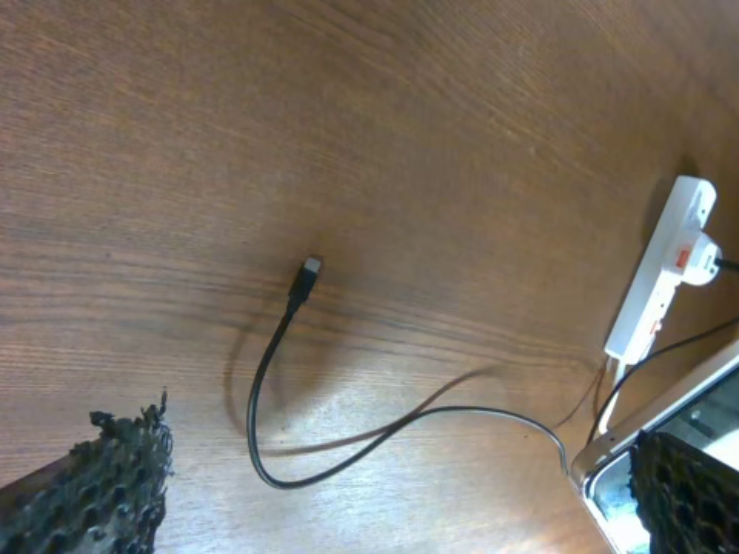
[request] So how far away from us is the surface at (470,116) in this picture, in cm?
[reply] I'd say 32.2 centimeters.
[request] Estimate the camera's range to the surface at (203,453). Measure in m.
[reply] The depth is 0.295 meters.
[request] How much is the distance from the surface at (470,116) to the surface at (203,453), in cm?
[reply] The distance is about 26.3 centimeters.
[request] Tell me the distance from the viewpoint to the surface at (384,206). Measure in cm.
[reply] Its depth is about 30.8 centimeters.
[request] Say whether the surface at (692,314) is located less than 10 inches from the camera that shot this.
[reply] no
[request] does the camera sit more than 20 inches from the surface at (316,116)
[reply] no
